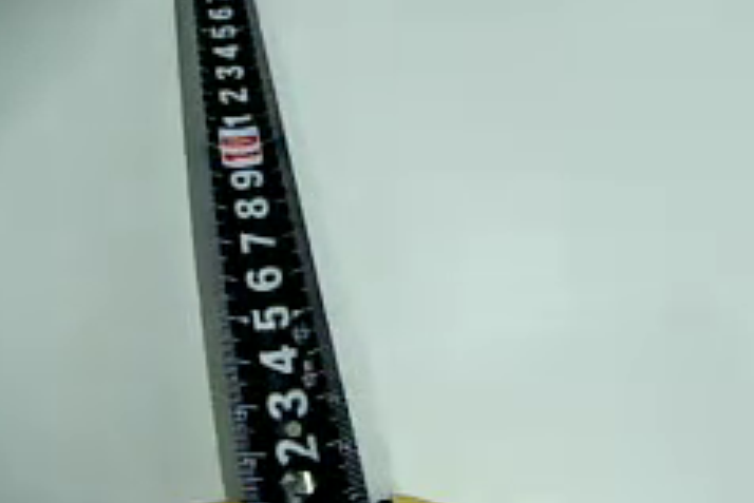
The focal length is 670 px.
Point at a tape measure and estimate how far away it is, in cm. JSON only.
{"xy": [305, 495], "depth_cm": 11.6}
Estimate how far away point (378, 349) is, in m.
0.149
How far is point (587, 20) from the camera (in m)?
0.215
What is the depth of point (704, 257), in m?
0.156
